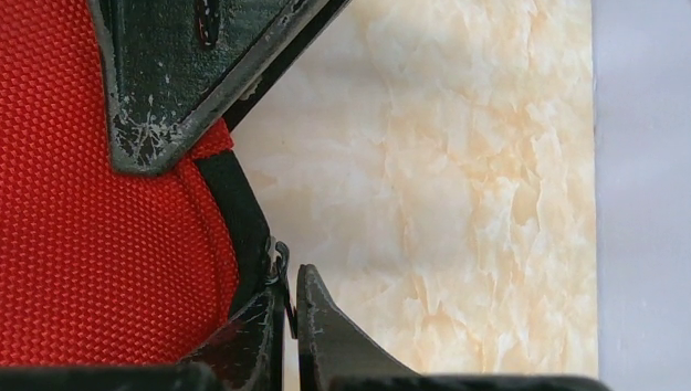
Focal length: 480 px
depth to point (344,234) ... 234 mm
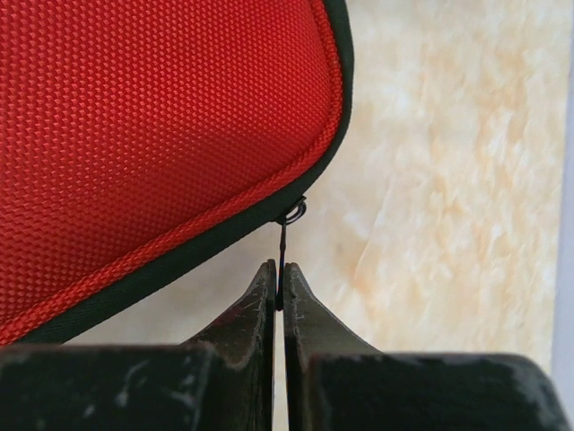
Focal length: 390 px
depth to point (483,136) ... 300 mm
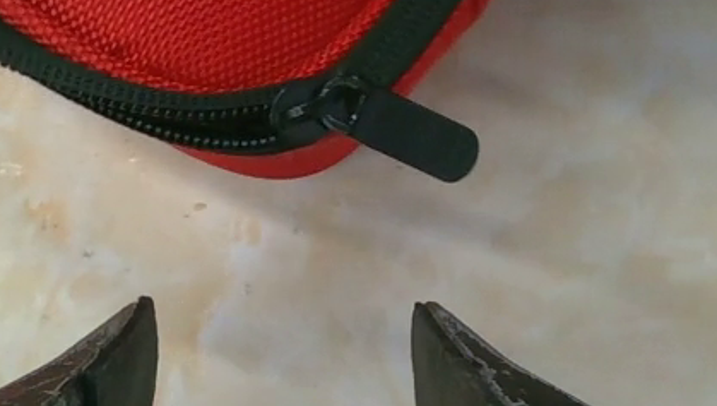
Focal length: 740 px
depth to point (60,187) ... 208 mm
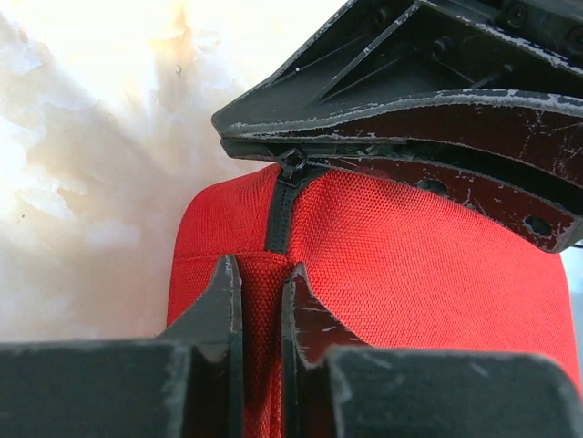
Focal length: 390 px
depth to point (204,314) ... 90 mm
